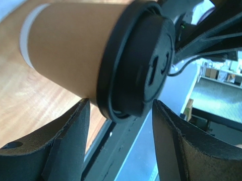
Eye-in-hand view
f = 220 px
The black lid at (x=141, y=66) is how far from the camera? Approximately 0.122 m.
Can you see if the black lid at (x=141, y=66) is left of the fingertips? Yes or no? no
